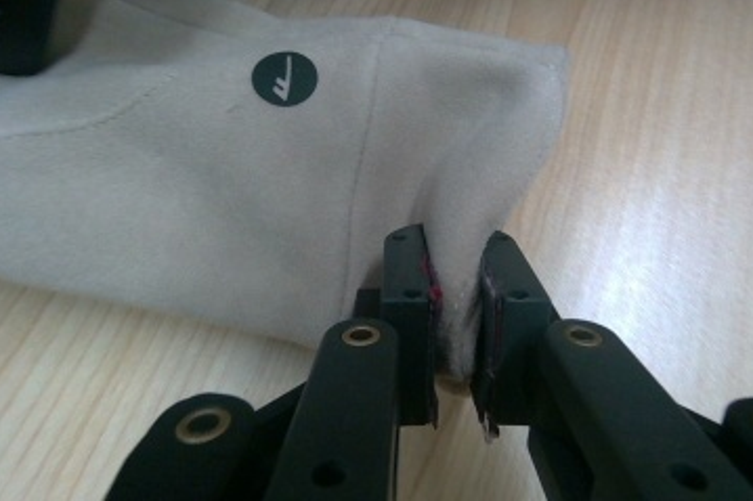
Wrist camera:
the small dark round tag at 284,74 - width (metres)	0.020
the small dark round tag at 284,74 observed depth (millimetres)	137
